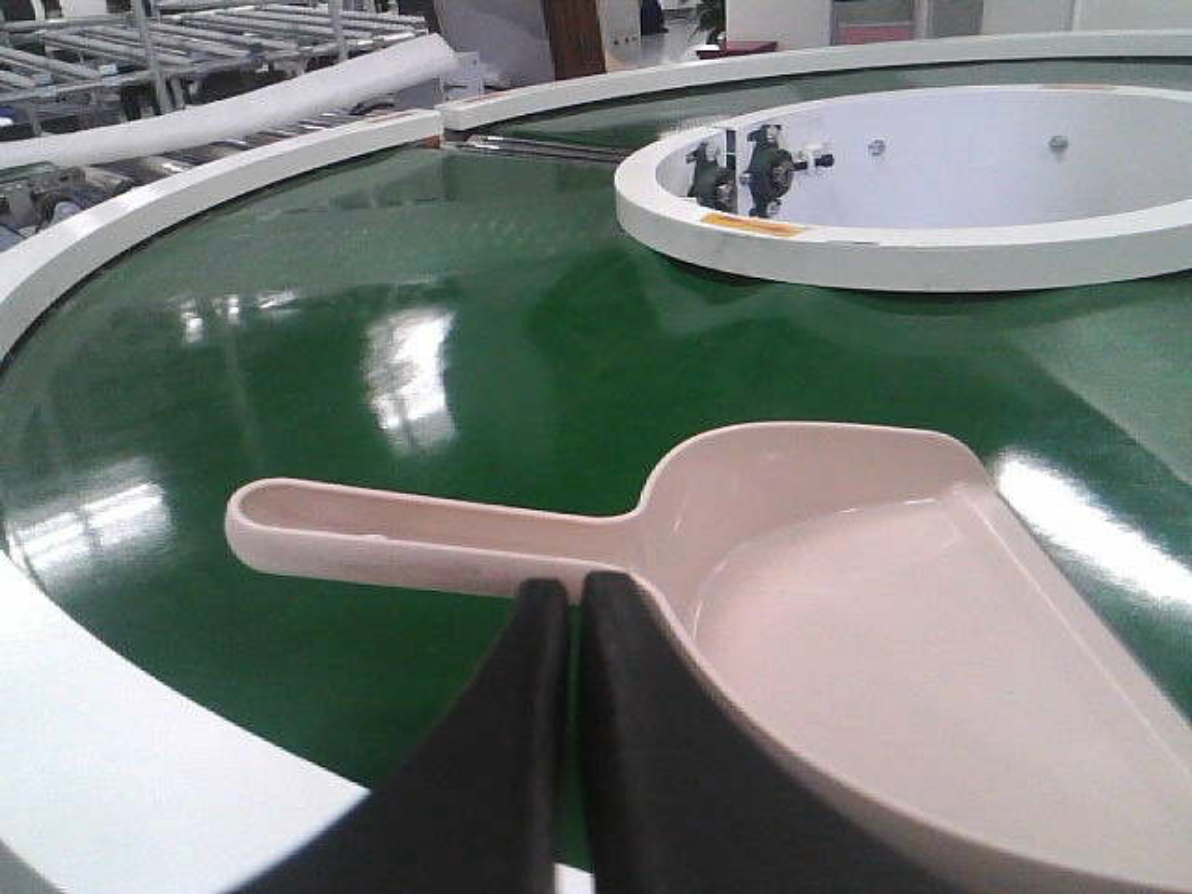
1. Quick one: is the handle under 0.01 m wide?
no
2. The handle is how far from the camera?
0.275 m
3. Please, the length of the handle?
0.119 m
